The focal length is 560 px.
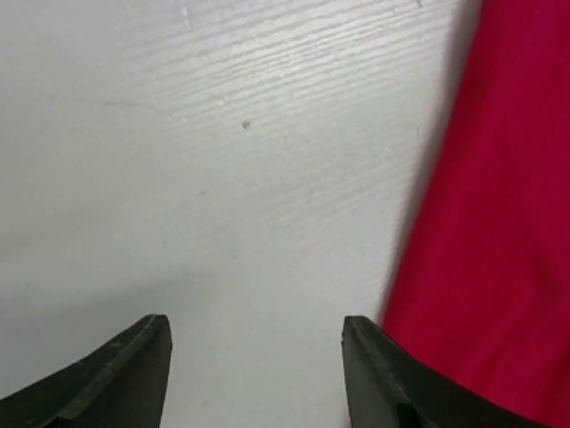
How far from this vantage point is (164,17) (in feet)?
0.671

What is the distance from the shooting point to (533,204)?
261 millimetres

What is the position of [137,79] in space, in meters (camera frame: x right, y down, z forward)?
(-0.053, -0.048, 0.204)

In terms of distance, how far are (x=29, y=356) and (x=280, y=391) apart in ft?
0.342

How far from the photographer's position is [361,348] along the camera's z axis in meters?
0.115

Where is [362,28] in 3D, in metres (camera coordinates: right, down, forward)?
(0.031, -0.073, 0.229)

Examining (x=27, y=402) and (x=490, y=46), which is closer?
(x=27, y=402)

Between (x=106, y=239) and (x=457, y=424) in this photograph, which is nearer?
(x=457, y=424)

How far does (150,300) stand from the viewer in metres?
0.217

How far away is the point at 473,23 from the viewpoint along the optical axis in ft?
0.799

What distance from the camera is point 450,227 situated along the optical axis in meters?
0.247

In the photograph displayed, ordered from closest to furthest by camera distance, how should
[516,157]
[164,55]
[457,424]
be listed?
[457,424] → [164,55] → [516,157]

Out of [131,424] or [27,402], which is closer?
[27,402]

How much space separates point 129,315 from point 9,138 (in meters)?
0.077

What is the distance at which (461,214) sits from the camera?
0.248m

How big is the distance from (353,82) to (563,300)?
153mm

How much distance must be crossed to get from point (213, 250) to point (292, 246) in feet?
0.109

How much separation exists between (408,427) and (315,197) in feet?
0.531

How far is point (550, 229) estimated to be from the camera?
0.266 m

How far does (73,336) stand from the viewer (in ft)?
0.686

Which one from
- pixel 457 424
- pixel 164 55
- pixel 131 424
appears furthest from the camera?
pixel 164 55

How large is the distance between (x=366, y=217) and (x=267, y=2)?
0.309 feet

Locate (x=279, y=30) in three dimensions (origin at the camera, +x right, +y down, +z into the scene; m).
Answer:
(-0.002, -0.069, 0.218)
